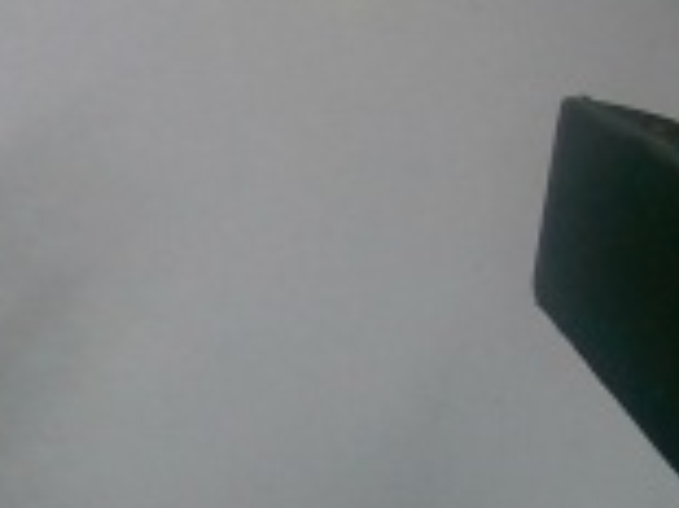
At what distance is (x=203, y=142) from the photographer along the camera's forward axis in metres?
0.19

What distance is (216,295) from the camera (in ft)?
0.59

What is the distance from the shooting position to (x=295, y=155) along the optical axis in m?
0.20

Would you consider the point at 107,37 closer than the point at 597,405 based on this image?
Yes

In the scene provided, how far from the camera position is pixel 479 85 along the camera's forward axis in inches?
9.69

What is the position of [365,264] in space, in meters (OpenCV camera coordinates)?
(0.004, 0.002, 0.203)

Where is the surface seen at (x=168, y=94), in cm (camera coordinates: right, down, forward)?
(-3.5, -3.3, 19.4)

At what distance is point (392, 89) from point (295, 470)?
9.6 cm

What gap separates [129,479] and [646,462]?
0.11 metres

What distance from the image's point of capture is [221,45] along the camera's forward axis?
0.681ft

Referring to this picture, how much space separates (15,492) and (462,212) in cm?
11.8

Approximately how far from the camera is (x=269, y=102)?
20.8 centimetres

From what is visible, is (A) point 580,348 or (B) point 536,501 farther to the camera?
(B) point 536,501

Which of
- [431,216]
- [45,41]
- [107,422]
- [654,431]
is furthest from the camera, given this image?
[431,216]

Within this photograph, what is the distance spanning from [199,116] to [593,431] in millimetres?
103

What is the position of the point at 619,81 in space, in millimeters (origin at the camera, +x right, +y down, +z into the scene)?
(74, -48, 276)

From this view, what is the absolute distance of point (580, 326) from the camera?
0.360 ft

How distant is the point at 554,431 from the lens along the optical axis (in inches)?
8.26

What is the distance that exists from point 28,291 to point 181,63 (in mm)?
65

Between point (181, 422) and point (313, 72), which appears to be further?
point (313, 72)

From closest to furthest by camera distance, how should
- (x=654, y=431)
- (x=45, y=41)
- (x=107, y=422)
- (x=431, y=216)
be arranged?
(x=654, y=431) < (x=107, y=422) < (x=45, y=41) < (x=431, y=216)

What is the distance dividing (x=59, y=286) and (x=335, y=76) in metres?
0.09

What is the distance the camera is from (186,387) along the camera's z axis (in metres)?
0.17
